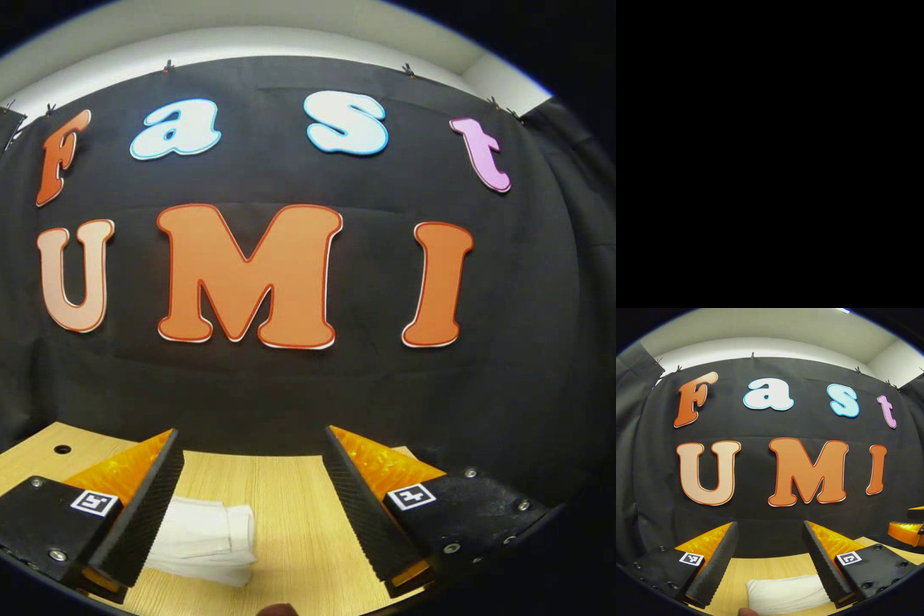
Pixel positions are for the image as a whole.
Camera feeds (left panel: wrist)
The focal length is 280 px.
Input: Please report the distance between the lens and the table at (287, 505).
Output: 443 mm
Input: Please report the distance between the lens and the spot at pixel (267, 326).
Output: 522 mm
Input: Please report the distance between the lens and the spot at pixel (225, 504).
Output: 420 mm
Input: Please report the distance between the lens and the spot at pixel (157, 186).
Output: 463 mm
